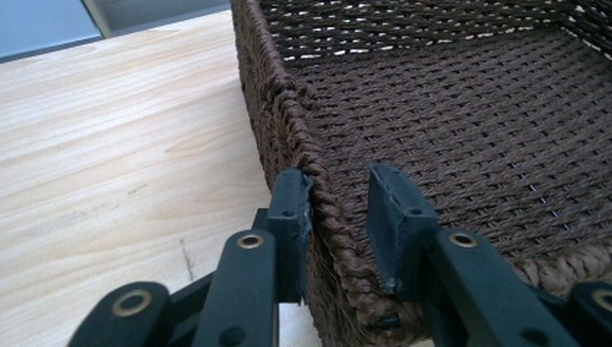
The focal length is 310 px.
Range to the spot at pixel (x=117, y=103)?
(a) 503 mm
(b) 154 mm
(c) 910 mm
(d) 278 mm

d

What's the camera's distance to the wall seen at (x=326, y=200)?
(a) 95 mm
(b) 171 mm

a

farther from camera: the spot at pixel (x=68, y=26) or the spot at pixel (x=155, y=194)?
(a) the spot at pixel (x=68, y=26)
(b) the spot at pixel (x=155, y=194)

a

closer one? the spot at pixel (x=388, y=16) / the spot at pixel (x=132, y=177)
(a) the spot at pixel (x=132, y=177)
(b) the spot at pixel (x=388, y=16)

a

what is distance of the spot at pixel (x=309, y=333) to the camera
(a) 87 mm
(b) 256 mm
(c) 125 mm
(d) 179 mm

d

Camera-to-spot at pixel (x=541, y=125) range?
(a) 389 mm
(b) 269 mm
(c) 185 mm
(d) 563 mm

b

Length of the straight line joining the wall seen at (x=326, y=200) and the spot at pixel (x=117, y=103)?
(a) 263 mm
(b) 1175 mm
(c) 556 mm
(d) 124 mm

a

